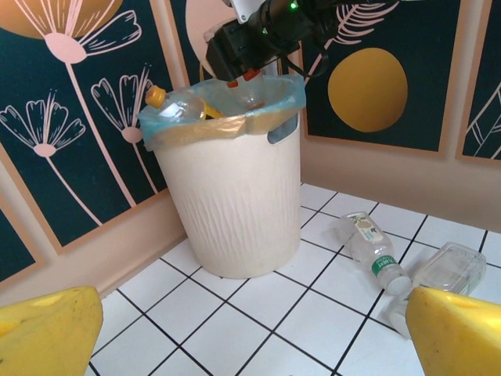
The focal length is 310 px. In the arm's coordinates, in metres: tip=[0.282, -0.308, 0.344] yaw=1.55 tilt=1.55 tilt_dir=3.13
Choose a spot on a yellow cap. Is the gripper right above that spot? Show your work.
Yellow cap: at (156, 97)
Spot straight below the gripper: below the picture
Error right in the picture ≈ -0.144 m
Error up in the picture ≈ 0.407 m
Picture right, in the arm's axes = (cos(yaw), sin(yaw)) = (cos(1.55), sin(1.55)) = (0.021, 1.000)
Picture up, in the arm's axes = (-sin(yaw), cos(yaw)) = (-1.000, 0.021)
Move = error right * picture right + error up * picture up = -0.144 * (0.021, 1.000) + 0.407 * (-1.000, 0.021) = (-0.410, -0.135) m
Target = tip + move = (0.282, -0.308) + (-0.410, -0.135) = (-0.128, -0.443) m
Distance to move = sqrt((-0.410)^2 + (-0.135)^2) = 0.432 m
Lined up (within 0.02 m)? 0.432 >= 0.02, so no
